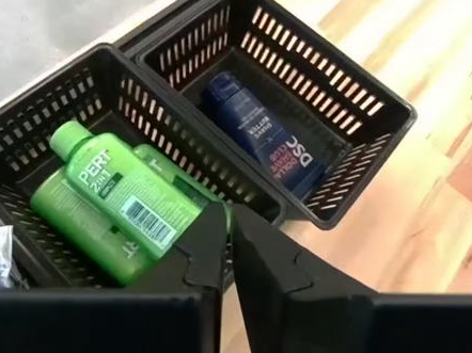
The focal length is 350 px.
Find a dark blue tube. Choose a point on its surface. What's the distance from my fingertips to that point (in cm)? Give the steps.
Where the fingertips would meet: at (226, 224), depth ≈ 11.0 cm
Dark blue tube: at (238, 112), depth ≈ 24.3 cm
Forward = object depth - fingertip depth = 24.3 - 11.0 = 13.3 cm
Right of the fingertips ≈ 2.1 cm
Down from the fingertips ≈ -5.5 cm
Straight-line distance = √(forward² + right² + down²) = √(13.3² + 2.1² + (-5.5)²) = 14.5 cm
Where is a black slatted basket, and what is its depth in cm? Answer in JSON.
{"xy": [349, 119], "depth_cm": 25.9}
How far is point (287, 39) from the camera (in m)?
0.253
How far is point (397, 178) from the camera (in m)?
0.268
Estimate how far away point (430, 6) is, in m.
0.348
